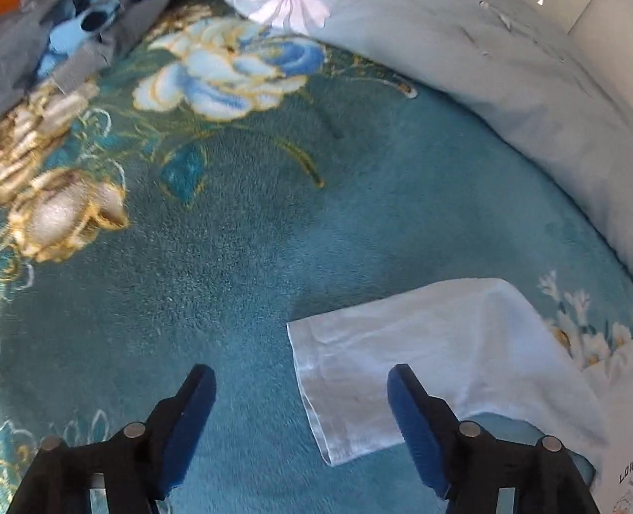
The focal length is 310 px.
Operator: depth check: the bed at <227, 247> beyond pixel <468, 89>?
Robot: Nope
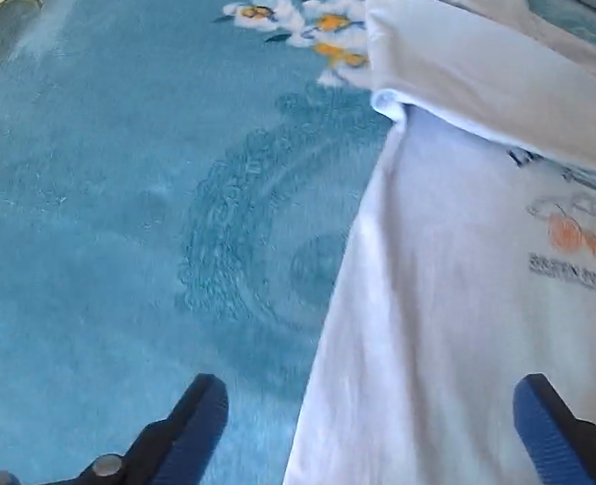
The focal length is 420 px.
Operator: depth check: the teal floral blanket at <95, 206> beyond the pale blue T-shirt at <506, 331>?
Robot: Yep
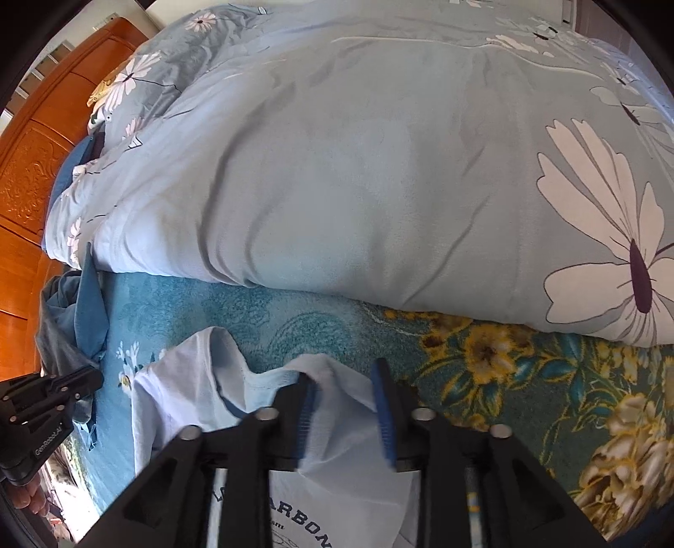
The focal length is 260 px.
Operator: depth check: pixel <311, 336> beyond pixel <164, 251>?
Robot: Nope
